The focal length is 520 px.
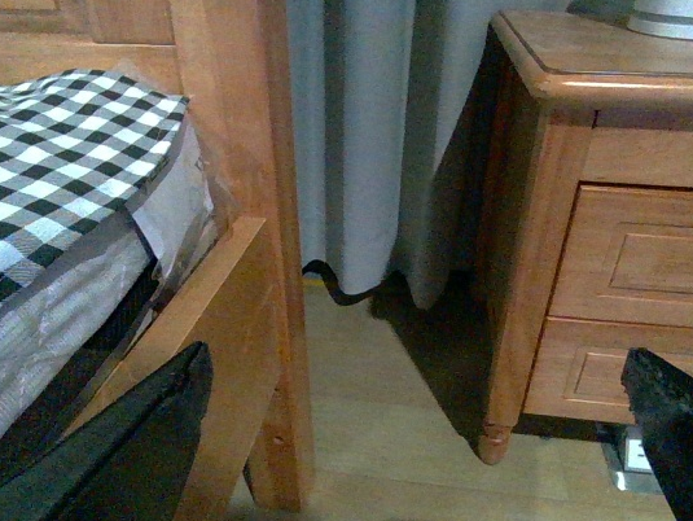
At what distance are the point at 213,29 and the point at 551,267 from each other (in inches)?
13.38

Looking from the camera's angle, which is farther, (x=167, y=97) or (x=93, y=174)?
(x=167, y=97)

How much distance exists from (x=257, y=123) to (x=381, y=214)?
51.3 centimetres

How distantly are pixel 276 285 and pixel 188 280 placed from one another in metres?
0.119

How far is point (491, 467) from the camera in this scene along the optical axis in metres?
0.669

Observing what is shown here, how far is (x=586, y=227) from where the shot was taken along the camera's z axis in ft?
1.456

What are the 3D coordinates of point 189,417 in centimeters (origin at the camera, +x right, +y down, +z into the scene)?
(-2.8, 2.8, 9.2)

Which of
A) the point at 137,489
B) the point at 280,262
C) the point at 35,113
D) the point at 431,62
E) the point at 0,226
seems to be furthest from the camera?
the point at 431,62

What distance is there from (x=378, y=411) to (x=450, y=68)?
493 millimetres

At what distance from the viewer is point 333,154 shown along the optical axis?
818mm

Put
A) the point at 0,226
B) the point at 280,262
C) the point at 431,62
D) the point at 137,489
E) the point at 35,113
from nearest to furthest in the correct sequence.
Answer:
the point at 137,489
the point at 0,226
the point at 35,113
the point at 280,262
the point at 431,62

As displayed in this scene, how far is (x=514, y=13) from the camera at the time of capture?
646 mm

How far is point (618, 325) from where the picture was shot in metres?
0.489

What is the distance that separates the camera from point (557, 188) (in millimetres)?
424

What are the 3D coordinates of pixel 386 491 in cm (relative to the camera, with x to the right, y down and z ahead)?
(5.0, 28.9, 64.4)

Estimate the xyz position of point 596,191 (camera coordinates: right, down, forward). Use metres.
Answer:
(0.211, -0.059, 0.426)

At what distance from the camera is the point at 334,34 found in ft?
2.350

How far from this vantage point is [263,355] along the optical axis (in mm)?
399

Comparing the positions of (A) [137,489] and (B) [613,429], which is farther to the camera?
(B) [613,429]

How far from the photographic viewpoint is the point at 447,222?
829mm

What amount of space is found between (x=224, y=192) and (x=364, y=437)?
0.463 m

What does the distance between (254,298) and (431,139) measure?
1.550ft

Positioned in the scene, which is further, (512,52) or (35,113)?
(512,52)
